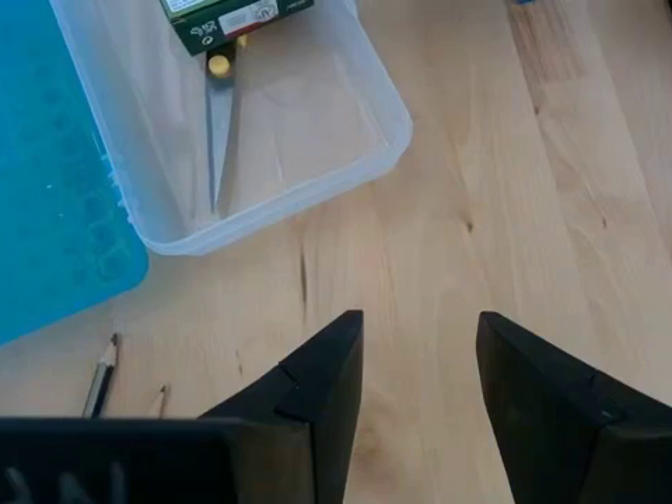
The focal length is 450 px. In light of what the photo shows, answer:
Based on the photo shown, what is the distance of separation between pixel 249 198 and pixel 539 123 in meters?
0.16

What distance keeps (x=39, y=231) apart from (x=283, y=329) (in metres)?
0.13

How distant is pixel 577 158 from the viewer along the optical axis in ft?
0.75

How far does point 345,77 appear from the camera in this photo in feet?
0.82

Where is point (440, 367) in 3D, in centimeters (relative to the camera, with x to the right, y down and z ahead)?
(5.1, 5.6, 21.5)

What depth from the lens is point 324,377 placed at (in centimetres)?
7.2

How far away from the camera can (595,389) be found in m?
0.06

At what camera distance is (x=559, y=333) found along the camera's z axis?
212 mm

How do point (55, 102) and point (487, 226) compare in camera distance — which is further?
point (55, 102)

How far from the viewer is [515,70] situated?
0.795 ft

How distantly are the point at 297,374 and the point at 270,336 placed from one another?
0.515 ft

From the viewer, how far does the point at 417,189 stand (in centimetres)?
23.4

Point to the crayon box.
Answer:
[231,14]

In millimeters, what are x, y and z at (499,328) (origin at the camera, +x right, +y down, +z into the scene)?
(33, 16, 90)

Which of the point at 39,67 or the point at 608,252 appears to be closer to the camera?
the point at 608,252

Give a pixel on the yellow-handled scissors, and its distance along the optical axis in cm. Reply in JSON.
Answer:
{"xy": [220, 126], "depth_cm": 25.2}

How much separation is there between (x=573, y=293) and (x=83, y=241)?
0.25 meters

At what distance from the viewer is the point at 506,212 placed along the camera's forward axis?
227 millimetres
